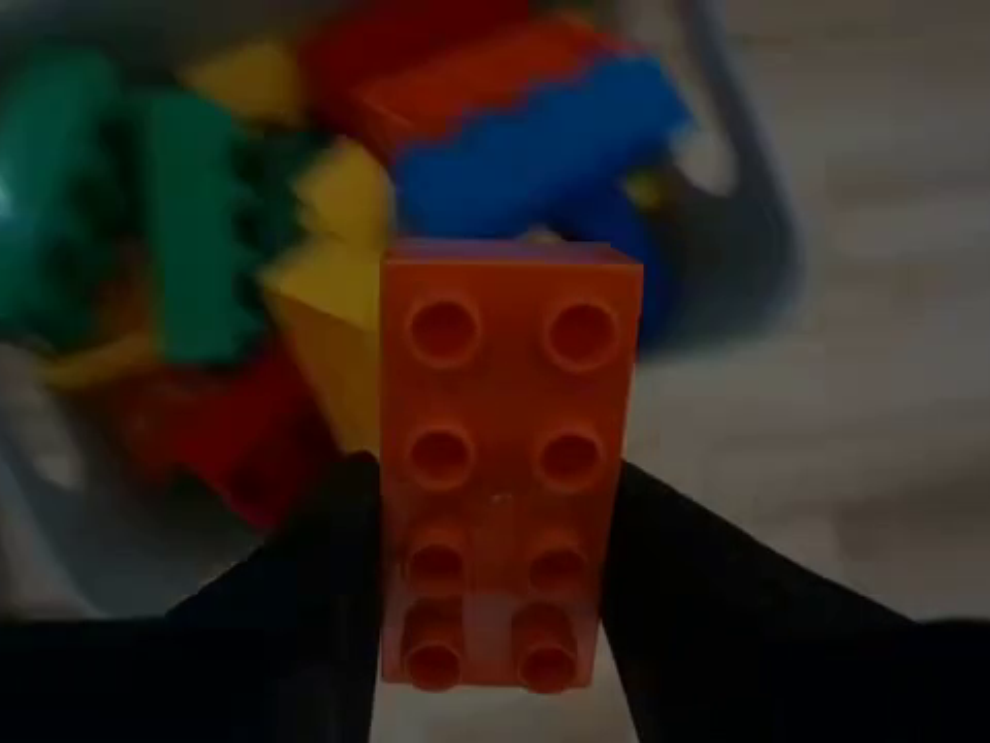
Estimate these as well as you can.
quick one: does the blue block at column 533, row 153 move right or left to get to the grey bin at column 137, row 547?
left
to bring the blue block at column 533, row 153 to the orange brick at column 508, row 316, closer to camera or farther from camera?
closer
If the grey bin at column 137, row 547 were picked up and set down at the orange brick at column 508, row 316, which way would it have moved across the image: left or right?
right
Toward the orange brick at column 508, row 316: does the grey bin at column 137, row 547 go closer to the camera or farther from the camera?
closer
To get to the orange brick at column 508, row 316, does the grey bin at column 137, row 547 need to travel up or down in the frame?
up
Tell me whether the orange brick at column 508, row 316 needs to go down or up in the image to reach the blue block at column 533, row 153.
up
